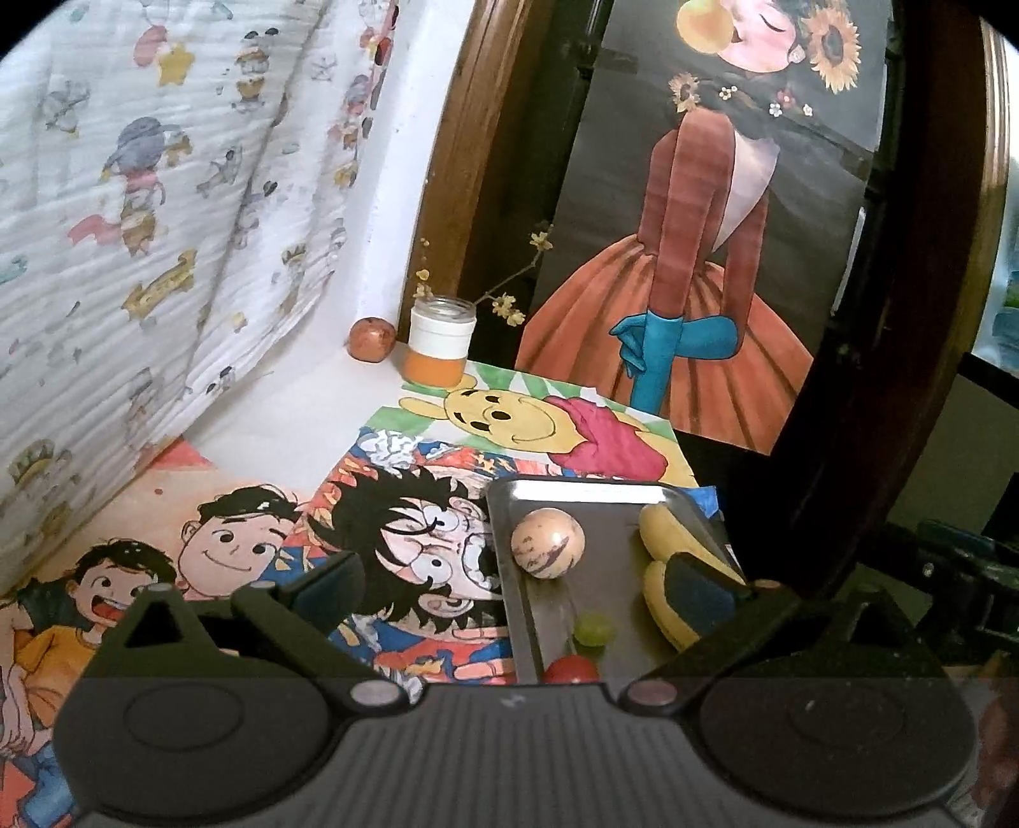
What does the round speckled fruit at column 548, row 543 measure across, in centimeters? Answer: About 5.0 centimeters.
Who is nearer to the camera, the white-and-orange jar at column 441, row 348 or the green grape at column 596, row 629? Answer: The green grape.
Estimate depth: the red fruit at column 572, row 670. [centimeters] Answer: About 24.2 centimeters.
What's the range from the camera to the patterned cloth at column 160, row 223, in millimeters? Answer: About 211 millimeters.
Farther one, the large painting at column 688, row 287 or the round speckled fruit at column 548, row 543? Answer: The large painting.
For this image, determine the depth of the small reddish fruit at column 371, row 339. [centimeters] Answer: About 60.2 centimeters.
